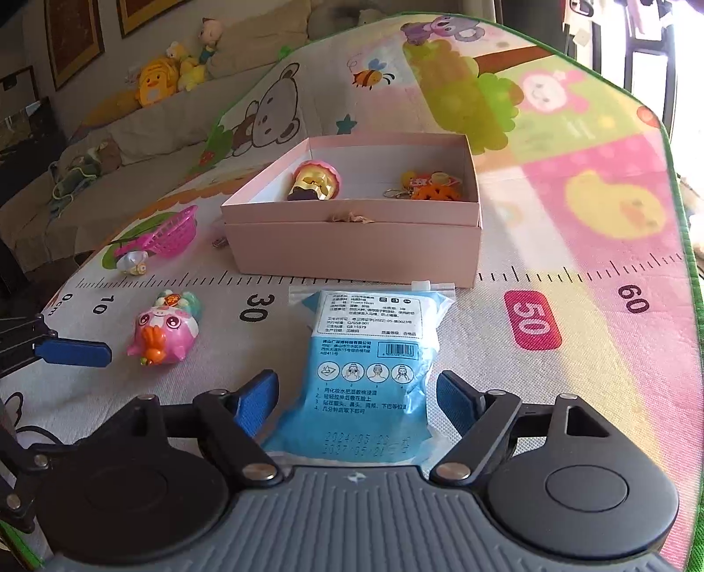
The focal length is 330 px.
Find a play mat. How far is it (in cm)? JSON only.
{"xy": [572, 273], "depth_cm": 23.1}
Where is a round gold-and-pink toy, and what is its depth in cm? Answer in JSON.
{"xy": [315, 181], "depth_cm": 33.3}
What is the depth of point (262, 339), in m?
0.222
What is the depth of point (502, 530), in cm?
4.0
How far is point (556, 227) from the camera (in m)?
0.276
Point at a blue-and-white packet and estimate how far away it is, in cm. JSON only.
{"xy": [370, 365], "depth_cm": 12.2}
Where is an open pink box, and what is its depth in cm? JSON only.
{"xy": [352, 242], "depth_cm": 23.1}
